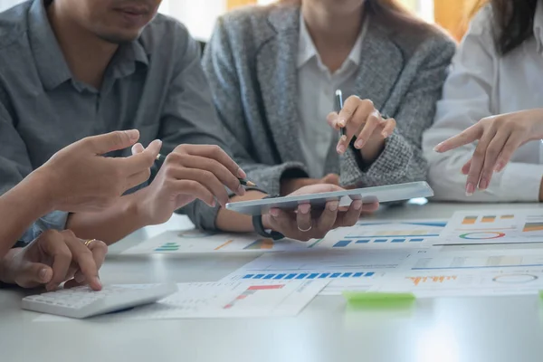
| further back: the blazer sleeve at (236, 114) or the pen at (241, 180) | blazer sleeve |
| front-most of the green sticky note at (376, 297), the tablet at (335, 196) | green sticky note |
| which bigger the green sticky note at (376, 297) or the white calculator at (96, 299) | white calculator |
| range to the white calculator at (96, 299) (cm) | 107 |
